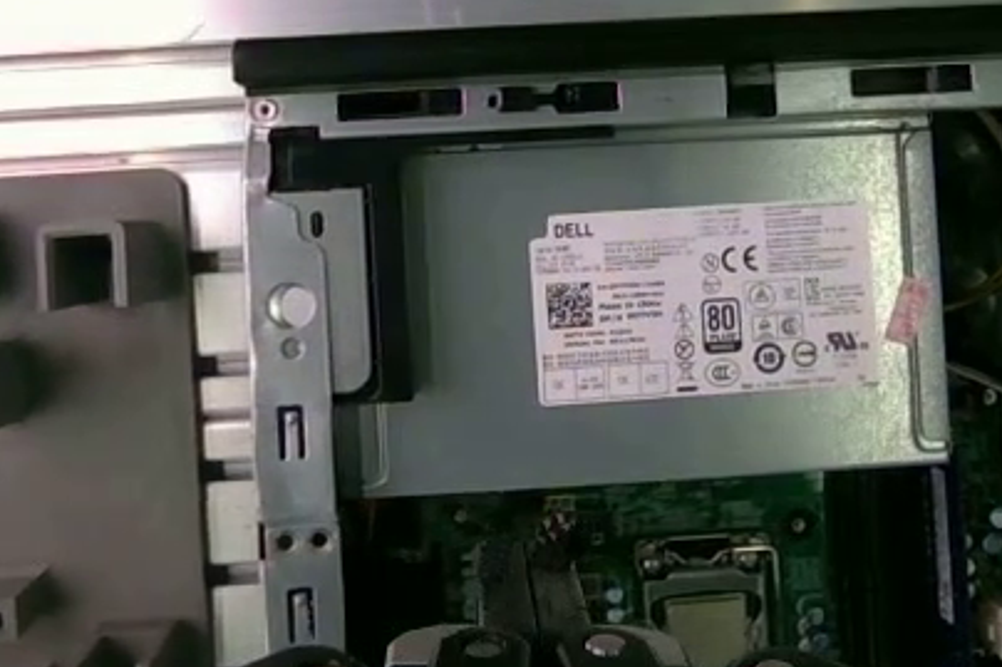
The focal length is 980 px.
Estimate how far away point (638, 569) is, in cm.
35.5
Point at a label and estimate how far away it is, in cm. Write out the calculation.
Pixel: (727, 296)
Opposite edges: (533, 312), (872, 291)
Apparent size = √((872 − 533)² + (312 − 291)²) = 340 px
Real size ≈ 7.7 cm
Depth = focal length × real size / apparent size = 980 × 7.7 / 340 = 22.2 cm
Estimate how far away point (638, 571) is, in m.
0.355
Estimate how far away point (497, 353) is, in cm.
22.0
